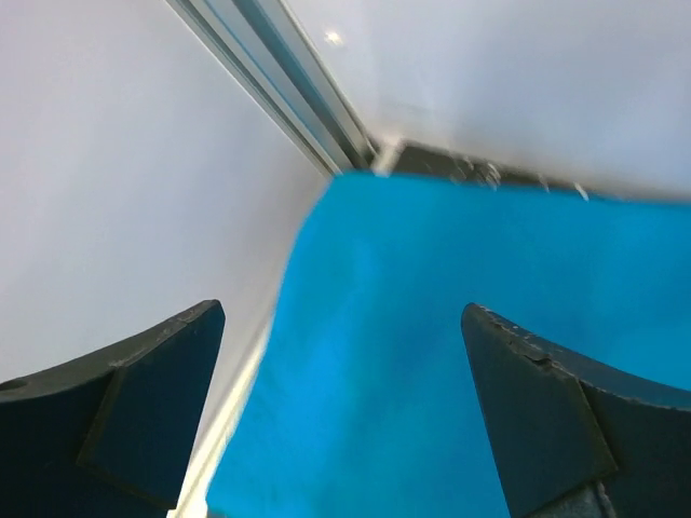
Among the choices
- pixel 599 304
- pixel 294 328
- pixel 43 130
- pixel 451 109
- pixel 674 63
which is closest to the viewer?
pixel 674 63

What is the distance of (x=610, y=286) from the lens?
19.4 centimetres

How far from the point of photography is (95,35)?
0.514 ft

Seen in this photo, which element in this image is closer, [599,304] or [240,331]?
[599,304]

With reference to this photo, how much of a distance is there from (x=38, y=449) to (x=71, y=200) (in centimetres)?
13.7

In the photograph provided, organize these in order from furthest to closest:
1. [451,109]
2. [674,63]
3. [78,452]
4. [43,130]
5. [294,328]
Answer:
[294,328], [451,109], [43,130], [674,63], [78,452]

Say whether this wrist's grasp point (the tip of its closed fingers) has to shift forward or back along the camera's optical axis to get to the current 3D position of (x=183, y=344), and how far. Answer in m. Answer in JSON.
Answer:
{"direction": "back", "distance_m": 0.033}

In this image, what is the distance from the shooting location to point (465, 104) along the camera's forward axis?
20.7 centimetres

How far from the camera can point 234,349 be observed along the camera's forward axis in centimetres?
27.8

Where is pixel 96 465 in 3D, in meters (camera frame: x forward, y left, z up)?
(0.078, 0.047, -0.038)

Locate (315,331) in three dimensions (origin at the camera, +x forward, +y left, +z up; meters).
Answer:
(0.244, 0.018, -0.040)

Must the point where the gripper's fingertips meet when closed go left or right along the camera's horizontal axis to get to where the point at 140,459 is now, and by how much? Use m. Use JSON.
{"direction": "left", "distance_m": 0.045}

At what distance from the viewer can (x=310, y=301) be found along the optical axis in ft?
0.820

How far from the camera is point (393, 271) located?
236 mm

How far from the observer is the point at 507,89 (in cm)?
18.2

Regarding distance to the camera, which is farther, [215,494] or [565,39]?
[215,494]

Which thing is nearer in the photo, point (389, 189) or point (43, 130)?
point (43, 130)

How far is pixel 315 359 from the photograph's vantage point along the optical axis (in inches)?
9.40

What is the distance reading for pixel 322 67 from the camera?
0.238m

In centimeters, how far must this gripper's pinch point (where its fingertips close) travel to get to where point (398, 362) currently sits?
8.5

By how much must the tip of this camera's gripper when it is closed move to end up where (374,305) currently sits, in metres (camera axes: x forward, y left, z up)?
(0.086, -0.017, -0.005)

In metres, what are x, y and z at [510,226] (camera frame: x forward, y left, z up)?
(0.220, -0.085, 0.019)

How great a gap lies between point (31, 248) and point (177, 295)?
2.96 inches

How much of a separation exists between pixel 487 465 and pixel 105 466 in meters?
0.166

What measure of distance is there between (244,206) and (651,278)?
0.687 feet

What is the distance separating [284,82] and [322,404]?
0.175 meters
